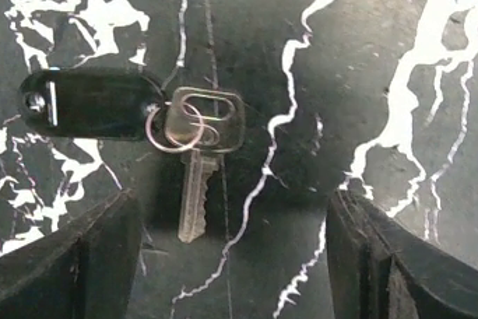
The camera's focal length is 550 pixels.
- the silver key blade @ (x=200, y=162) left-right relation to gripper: left
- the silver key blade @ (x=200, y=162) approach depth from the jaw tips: 26 mm
